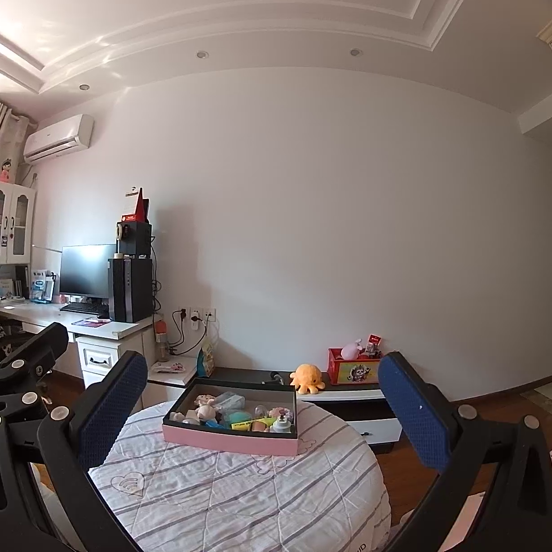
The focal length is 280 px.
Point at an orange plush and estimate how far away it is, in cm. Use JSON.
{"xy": [308, 378], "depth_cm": 139.1}
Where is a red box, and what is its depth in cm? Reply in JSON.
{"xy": [351, 369], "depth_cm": 145.6}
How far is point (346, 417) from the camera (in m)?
1.27
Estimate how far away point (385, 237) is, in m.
1.64
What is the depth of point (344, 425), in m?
0.57
